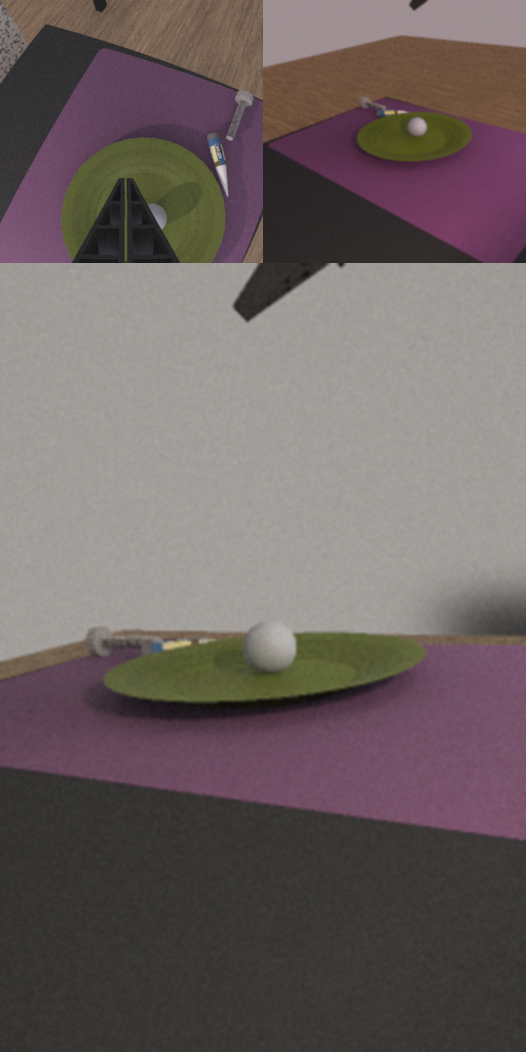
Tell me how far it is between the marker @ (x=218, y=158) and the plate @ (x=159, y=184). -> 9.3 centimeters
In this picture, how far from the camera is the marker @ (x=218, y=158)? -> 38.2 centimeters
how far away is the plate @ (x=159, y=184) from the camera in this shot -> 39.4 centimeters
